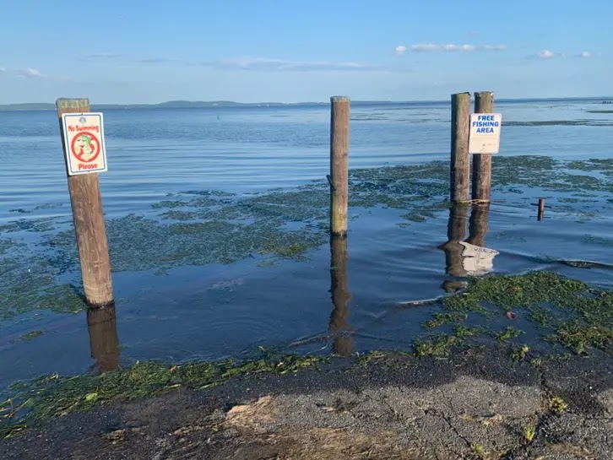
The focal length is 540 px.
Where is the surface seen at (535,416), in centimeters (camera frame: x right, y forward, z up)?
(187, 438, -152)

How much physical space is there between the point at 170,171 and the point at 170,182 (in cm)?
360

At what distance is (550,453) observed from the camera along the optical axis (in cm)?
387

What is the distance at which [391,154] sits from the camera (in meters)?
28.8

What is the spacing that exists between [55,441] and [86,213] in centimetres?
329

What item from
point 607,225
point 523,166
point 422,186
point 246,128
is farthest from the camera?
point 246,128

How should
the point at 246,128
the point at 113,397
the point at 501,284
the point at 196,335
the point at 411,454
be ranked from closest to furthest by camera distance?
1. the point at 411,454
2. the point at 113,397
3. the point at 196,335
4. the point at 501,284
5. the point at 246,128

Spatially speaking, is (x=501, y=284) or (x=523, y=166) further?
(x=523, y=166)

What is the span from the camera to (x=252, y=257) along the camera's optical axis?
9.62 meters

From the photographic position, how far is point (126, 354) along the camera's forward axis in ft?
19.8

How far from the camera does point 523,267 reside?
863 cm

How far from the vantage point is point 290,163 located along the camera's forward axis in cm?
2525

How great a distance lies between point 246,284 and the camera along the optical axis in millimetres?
8242

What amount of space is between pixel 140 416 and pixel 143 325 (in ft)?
7.87

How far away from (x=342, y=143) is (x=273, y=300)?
367 centimetres

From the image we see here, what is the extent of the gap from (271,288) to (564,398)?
14.5 feet

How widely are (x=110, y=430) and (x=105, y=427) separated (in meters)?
0.09

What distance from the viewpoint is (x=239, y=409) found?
457 centimetres

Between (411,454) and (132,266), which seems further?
(132,266)

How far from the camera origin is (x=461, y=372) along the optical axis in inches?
206

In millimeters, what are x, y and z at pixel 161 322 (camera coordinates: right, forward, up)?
(-1869, 6930, -1188)

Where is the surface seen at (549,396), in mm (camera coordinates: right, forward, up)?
(2136, 4723, -1463)

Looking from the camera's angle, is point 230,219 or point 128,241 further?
point 230,219
